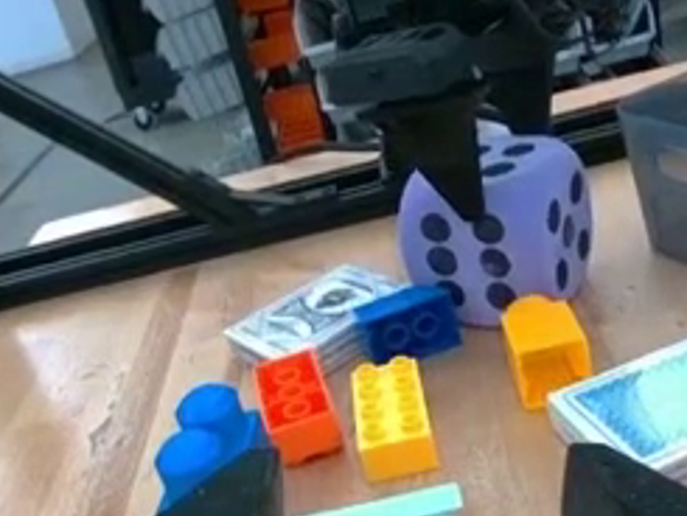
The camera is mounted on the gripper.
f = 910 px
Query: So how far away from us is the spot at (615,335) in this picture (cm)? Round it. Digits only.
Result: 44
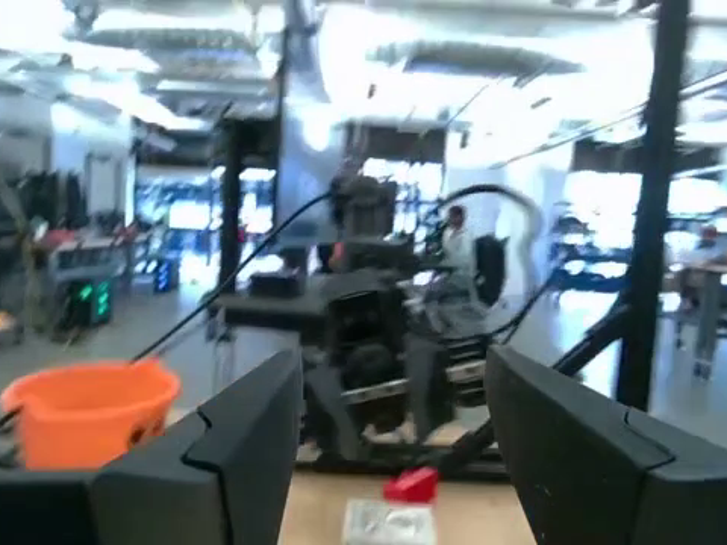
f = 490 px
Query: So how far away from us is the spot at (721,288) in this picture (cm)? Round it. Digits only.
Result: 395
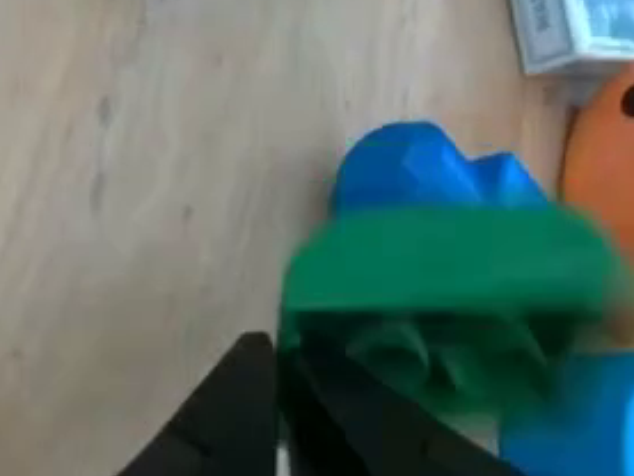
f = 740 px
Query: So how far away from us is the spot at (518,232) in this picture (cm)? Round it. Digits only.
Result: 13
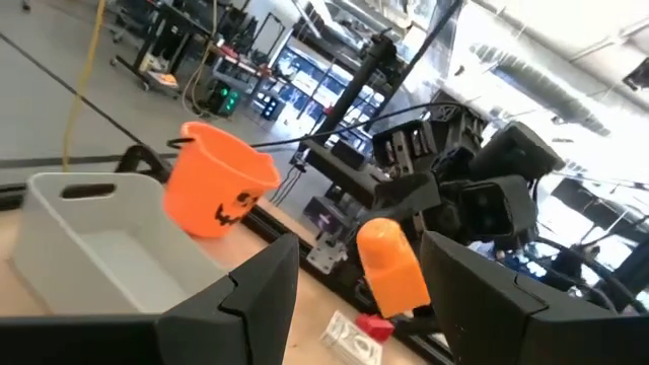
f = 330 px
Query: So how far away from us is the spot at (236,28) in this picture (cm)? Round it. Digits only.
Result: 436
